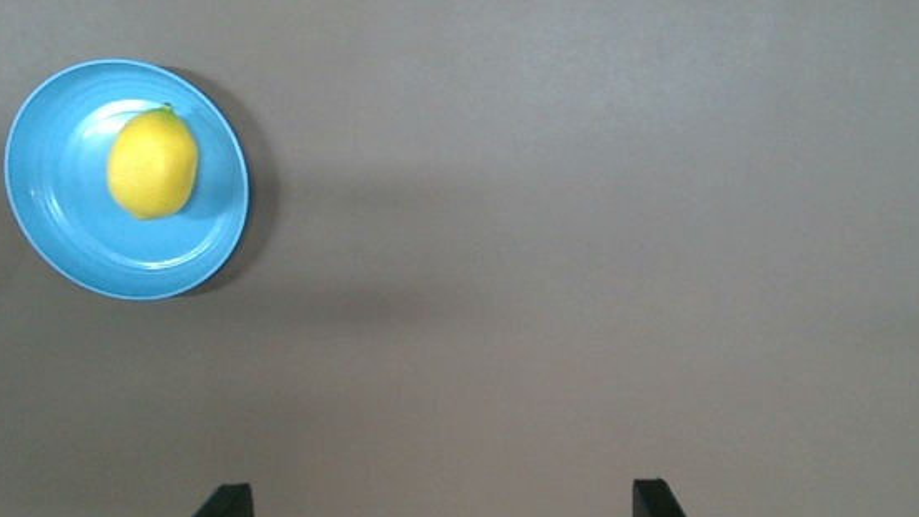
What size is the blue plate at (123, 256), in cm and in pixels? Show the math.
True size ≈ 19.5 cm
Edge pixels: (5, 179), (246, 179)
Size in pixels = 246 - 5 = 241 px
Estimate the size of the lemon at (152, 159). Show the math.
True size ≈ 8.3 cm
Edge pixels: (152, 110), (152, 218)
Size in pixels = 218 - 110 = 108 px
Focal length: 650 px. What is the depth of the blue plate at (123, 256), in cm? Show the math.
Depth = focal length · true size / size in pixels = 650 · 19.5 / 241 = 52.6 cm
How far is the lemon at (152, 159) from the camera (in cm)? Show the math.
Depth = focal length · true size / size in pixels = 650 · 8.3 / 108 = 50.0 cm
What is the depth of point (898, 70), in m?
0.534
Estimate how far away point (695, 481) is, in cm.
60.7
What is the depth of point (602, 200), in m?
0.554
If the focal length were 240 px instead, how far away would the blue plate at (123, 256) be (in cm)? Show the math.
Depth = focal length · true size / size in pixels = 240 · 19.5 / 241 = 19.4 cm
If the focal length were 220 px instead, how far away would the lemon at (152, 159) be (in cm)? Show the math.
Depth = focal length · true size / size in pixels = 220 · 8.3 / 108 = 16.9 cm
